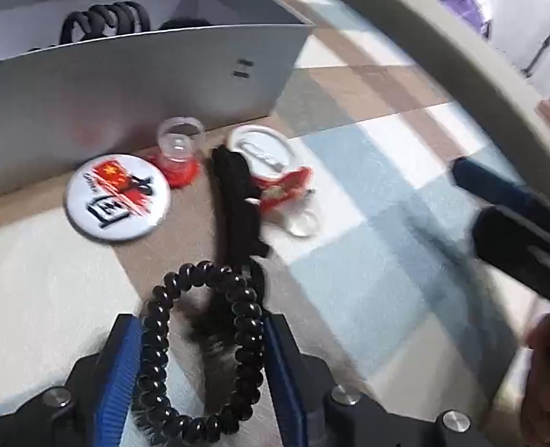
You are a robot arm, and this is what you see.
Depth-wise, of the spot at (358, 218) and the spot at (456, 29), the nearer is the spot at (358, 218).
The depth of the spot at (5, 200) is 12 centimeters.
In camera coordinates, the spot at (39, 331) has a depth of 11 centimeters.
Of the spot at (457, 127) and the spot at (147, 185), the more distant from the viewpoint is the spot at (457, 127).
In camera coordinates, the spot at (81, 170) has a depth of 14 centimeters.
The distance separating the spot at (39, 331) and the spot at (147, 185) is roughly 7 centimeters.
